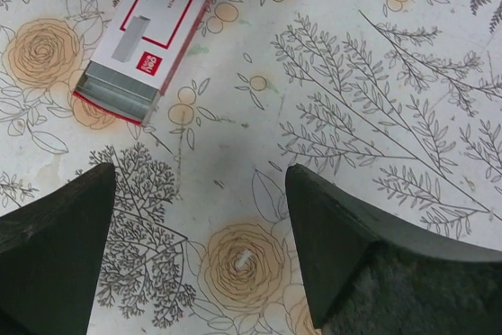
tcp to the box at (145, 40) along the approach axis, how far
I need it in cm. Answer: 7.4 centimetres.
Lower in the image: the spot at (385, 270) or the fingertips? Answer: The spot at (385, 270).
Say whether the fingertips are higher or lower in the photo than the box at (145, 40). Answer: Lower.
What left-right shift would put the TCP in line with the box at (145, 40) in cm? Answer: Left 2.7 centimetres.
